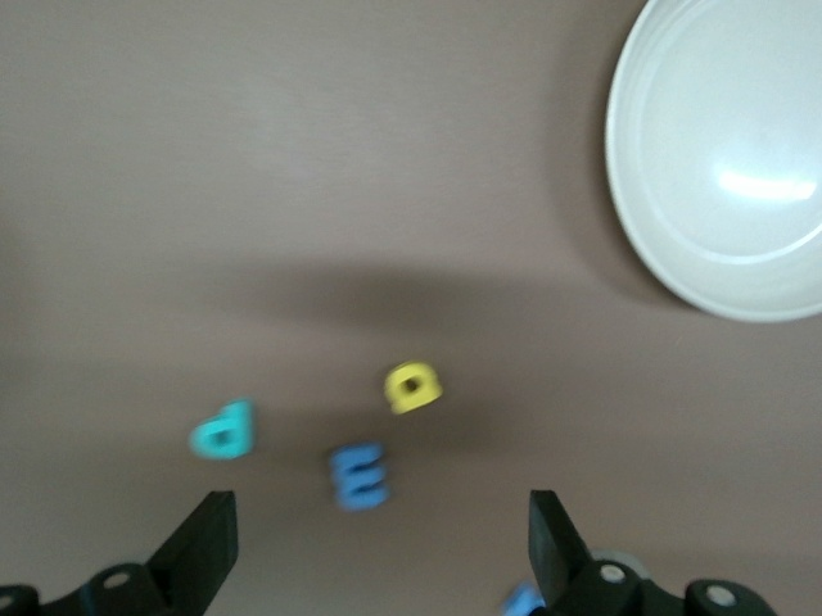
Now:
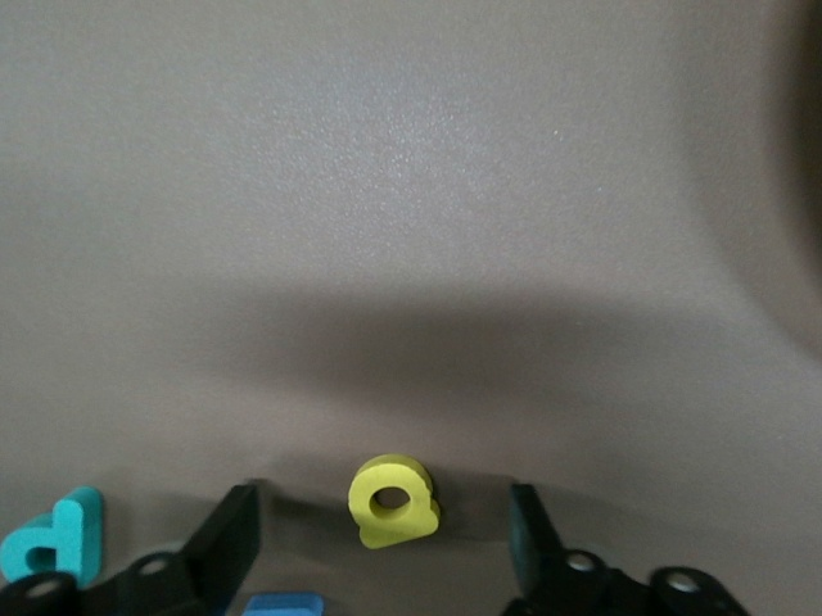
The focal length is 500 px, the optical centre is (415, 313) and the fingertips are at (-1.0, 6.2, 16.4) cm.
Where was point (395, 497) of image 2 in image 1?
[414, 382]
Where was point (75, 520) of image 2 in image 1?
[239, 415]
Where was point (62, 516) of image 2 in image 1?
[231, 413]
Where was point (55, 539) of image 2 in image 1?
[228, 426]
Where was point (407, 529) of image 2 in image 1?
[422, 399]
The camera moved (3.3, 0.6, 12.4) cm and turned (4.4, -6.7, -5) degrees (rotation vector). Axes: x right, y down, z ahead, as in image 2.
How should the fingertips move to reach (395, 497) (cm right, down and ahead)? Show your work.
Same point in image 1: (414, 382)
Lens distortion: small
Corrected for the turn = (414, 382) rotated by (-4.4, 6.7, 5) degrees = (465, 424)
Disparity in y = 424 - 497 = -73 px
Pixels from centre = 424 - 313 = 111 px
Depth = (focal length × move down - pixels from centre × move ahead) / disparity = (500 × 0.6 - 111 × 12.4) / (-73) = (300 - 1376.4) / (-73) = -1076.4 / (-73) = 14.7 cm
Right of the camera = (x - centre x) × depth / focal length = (395 - 415) × 14.7 / 500 = -0.6 cm
Down from the camera = (y - centre y) × depth / focal length = (497 - 313) × 14.7 / 500 = 5.4 cm
From the fingertips = (right, down, depth) - fingertips = (-0.6, 5.4, 14.7) - (-1.0, 6.2, 16.4) = (0.4, -0.8, -1.7) cm
If I closed now, would that point be between the fingertips? yes
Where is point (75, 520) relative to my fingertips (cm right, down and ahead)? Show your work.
Same point in image 1: (239, 415)
Lens distortion: small
Corrected for the turn = (239, 415) rotated by (-4.4, 6.7, 5) degrees = (290, 438)
Disparity in x = 290 - 75 = 215 px
Pixels from centre = 290 - 415 = -125 px
Depth = (focal length × move right - pixels from centre × move ahead) / disparity = (500 × 3.3 - (-125) × 12.4) / 215 = (1650 - (-1550)) / 215 = 3200 / 215 = 14.9 cm
Right of the camera ≈ -10.3 cm
Down from the camera ≈ 6.3 cm
From the fingertips = (right, down, depth) - fingertips = (-10.3, 6.3, 14.9) - (-1.0, 6.2, 16.4) = (-9.3, 0.1, -1.5) cm
If I closed now, would that point be between the fingertips? no
